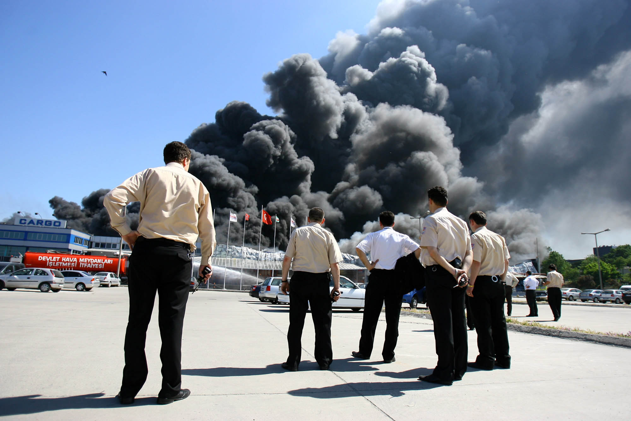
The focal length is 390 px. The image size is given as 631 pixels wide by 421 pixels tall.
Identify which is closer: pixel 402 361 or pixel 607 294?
pixel 402 361

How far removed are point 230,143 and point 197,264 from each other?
3430 centimetres

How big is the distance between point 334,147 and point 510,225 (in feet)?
107

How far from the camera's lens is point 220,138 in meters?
66.9

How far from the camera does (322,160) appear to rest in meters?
74.9

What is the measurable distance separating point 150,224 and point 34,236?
75.0 meters

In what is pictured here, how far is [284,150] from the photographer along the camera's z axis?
61.6 meters

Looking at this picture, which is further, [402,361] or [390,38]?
[390,38]

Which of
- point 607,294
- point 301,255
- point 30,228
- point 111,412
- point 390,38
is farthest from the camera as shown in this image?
point 390,38

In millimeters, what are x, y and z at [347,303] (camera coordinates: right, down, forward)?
(1024, 2967, 12570)

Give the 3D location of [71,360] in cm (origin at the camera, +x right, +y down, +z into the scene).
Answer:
(-224, 138, 360)

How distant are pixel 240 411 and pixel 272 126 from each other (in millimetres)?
57860

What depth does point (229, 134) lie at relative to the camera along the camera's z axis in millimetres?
68562

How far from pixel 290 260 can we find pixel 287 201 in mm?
56890

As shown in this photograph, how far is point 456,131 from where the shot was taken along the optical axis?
69812mm

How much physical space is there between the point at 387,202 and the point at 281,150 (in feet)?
60.6

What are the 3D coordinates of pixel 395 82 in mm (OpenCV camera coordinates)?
(14083, -22555, 69188)

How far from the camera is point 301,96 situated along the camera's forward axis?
217 feet

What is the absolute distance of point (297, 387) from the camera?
9.57 feet

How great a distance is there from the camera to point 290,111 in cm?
6900

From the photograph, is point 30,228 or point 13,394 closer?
point 13,394

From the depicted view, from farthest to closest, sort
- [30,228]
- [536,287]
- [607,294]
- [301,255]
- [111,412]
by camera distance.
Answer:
[30,228] > [607,294] > [536,287] > [301,255] > [111,412]

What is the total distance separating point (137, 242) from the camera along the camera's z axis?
264 centimetres
